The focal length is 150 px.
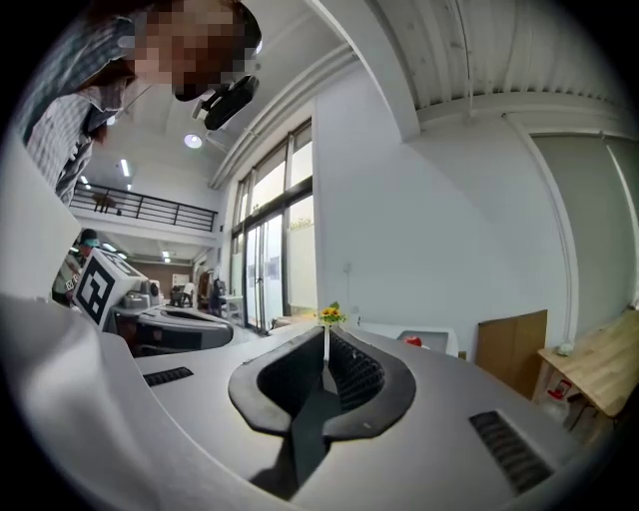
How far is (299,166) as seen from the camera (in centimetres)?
274.9

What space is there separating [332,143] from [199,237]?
17.219 ft

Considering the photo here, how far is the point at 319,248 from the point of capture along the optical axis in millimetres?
1667

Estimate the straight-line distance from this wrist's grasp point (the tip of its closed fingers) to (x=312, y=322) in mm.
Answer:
1257

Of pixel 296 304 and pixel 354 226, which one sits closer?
pixel 354 226

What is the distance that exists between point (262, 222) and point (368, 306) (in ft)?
9.653

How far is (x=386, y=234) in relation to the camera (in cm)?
122.9

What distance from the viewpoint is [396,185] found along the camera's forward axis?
120.1 centimetres

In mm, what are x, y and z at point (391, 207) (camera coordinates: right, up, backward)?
(576, 400, -1220)

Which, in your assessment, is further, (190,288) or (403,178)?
(190,288)

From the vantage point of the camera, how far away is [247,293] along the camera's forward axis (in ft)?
11.087

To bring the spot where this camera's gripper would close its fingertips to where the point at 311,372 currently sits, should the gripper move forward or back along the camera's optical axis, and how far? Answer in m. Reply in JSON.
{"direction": "back", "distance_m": 0.024}

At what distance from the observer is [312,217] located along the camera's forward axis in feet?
7.615

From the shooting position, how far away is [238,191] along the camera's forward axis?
15.277 ft

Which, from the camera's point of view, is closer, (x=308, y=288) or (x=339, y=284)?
(x=339, y=284)

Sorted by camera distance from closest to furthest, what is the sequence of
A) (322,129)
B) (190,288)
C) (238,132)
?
(322,129) → (238,132) → (190,288)

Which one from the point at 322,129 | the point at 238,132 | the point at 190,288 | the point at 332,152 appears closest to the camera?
the point at 332,152

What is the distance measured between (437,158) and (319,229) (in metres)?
1.350

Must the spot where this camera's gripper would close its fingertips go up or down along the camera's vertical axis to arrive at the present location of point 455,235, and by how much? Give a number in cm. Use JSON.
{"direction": "up", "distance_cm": 18.4}

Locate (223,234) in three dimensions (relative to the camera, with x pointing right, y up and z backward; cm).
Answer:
(-317.8, 59.5, -416.9)

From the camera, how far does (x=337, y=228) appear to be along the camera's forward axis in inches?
61.35

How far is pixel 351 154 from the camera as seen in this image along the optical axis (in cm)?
153.0

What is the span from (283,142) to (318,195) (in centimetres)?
286.9

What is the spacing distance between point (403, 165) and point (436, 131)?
1.626 ft

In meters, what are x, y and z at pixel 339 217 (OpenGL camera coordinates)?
(0.153, 0.378, -1.553)

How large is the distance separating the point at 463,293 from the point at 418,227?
0.598 metres

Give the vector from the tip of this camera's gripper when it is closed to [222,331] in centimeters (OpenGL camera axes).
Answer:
(-10.8, -3.5, -3.2)
